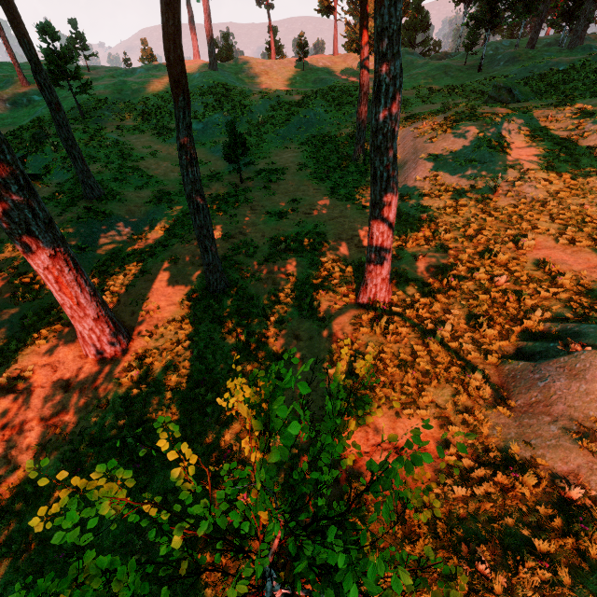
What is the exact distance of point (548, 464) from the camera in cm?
575

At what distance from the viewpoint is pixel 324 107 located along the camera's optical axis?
26719mm

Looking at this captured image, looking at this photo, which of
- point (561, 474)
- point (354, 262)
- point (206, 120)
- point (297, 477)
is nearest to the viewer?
point (297, 477)

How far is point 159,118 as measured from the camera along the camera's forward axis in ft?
89.3

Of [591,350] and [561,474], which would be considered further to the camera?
[591,350]

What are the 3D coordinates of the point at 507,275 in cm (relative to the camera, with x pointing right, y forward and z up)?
(682, 973, 74)

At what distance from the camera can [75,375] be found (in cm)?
874

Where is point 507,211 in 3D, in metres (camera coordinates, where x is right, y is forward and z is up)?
(8.63, 12.30, 3.59)

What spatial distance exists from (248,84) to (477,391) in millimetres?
39678

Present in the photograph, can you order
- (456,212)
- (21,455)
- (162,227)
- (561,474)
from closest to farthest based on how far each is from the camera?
(561,474)
(21,455)
(456,212)
(162,227)

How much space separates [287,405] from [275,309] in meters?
3.64

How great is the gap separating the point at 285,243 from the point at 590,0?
127ft

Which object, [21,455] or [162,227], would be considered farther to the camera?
[162,227]

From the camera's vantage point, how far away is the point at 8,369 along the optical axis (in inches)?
349

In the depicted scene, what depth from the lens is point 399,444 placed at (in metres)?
6.86

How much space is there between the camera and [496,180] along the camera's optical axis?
13492mm

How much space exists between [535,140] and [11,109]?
44.8 metres

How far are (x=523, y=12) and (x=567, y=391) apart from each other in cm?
3763

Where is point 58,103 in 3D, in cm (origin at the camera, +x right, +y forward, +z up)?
(-1057, 1314, 860)

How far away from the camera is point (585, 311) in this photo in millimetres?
7914

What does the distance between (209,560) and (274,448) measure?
5.32m

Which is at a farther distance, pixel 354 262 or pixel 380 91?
pixel 354 262

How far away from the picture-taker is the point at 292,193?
17969 mm
